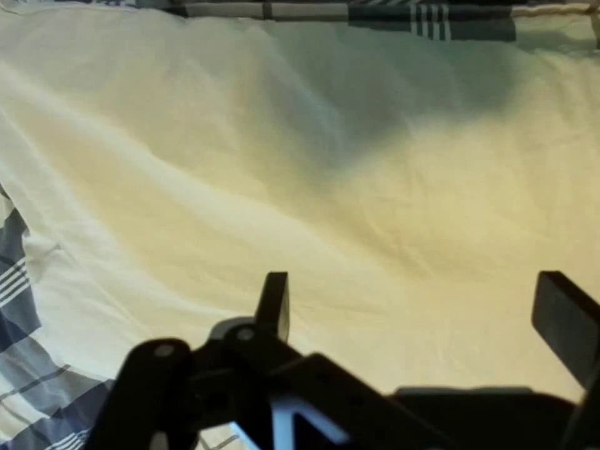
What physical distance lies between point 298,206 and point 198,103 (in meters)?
0.106

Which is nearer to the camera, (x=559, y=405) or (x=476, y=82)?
(x=559, y=405)

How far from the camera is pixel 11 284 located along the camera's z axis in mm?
680

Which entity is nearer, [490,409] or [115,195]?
[490,409]

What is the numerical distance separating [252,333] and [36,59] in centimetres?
35.5

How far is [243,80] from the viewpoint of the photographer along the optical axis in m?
0.341

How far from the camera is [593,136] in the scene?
32.5cm

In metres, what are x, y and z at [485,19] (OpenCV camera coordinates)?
(0.172, -0.190, 0.415)

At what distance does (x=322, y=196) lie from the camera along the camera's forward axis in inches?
13.34

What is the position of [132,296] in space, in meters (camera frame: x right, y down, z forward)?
(-0.151, 0.065, 0.424)

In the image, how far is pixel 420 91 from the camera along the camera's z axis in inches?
12.92

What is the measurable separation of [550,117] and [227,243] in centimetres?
26.3

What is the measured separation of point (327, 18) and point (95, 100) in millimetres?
213

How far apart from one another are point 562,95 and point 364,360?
0.266m

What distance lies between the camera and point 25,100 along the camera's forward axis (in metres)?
0.375

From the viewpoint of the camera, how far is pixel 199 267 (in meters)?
0.387

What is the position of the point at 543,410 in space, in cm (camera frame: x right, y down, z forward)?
(4.8, 3.7, 8.8)

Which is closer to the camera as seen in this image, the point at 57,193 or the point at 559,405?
the point at 559,405

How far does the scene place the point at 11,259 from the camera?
2.150 ft

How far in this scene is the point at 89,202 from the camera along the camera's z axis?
38.7 centimetres

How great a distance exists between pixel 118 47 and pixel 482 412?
36.7 cm
